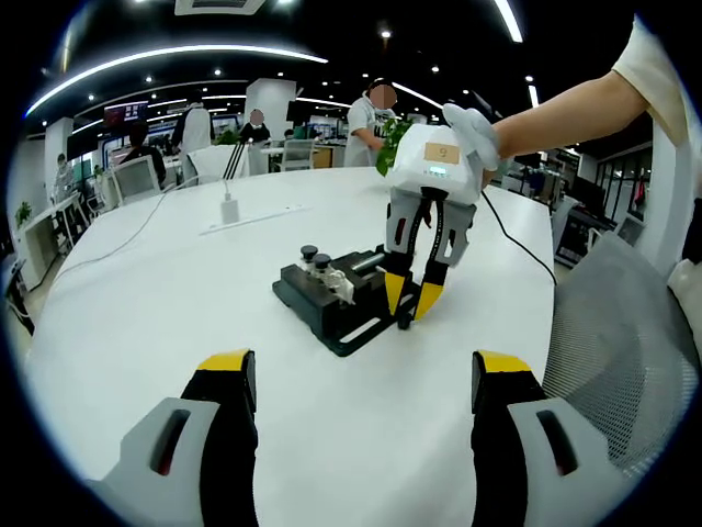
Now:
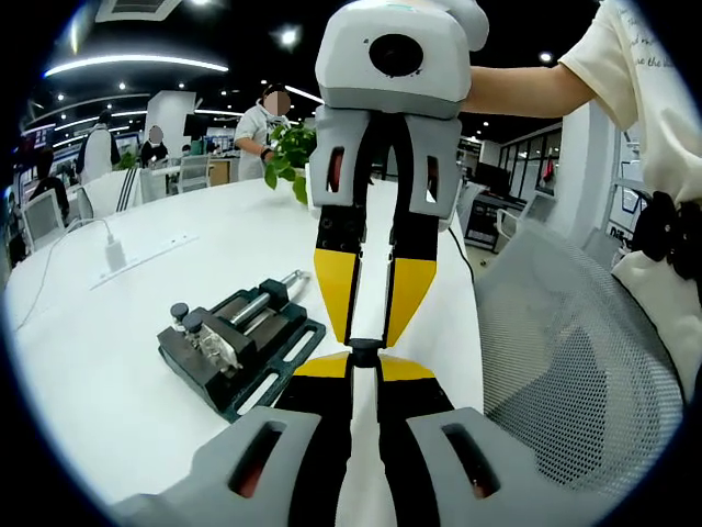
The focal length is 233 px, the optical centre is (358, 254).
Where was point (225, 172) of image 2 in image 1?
[328, 158]
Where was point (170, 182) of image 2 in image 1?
[272, 162]
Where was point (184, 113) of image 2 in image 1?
[286, 100]
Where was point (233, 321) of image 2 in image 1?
[353, 268]
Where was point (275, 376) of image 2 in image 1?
[378, 319]
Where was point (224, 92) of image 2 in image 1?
[325, 83]
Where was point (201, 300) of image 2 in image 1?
hidden
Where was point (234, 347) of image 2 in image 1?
[354, 284]
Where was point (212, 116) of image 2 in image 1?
[314, 105]
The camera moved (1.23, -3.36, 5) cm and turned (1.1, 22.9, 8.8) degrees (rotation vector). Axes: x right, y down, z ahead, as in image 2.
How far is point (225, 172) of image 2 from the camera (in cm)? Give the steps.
Match in image 1: (328, 158)
Lens distortion: too large to triangulate
Depth ≈ 378.0 cm
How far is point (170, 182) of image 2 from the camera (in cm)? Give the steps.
Match in image 1: (272, 162)
Lens distortion: too large to triangulate
Depth ≈ 238.4 cm
